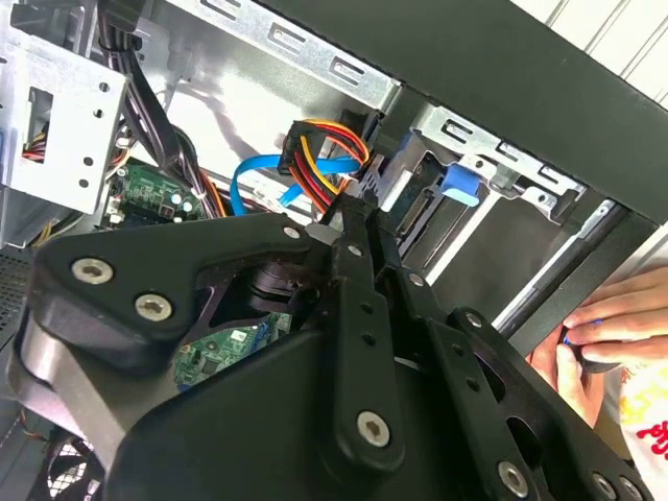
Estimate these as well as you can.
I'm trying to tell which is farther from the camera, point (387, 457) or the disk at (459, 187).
The disk at (459, 187).
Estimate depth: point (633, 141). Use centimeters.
Around 15.6 centimeters.
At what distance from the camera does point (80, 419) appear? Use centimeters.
Around 6.5 centimeters.
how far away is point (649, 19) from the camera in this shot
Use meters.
Around 0.296 meters.
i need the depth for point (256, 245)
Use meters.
Around 0.100 meters.
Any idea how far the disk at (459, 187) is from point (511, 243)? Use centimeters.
Around 8.4 centimeters.
